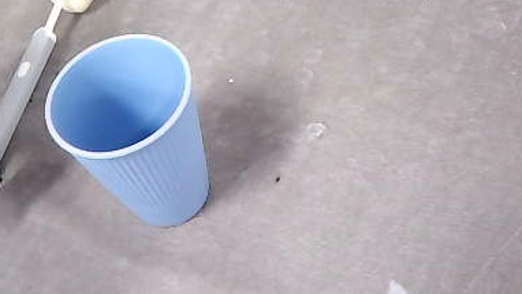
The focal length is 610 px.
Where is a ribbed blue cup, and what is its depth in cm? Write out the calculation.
Position in the image: (120, 103)
Edges: (108, 39), (140, 216)
Size in the image = √((140 - 108)² + (216 - 39)²) = 180 px
True size ≈ 10.8 cm
Depth = focal length · true size / size in the image = 610 · 10.8 / 180 = 36.6 cm
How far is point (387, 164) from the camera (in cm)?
38.7
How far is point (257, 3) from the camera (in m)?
0.483
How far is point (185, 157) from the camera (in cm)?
34.1
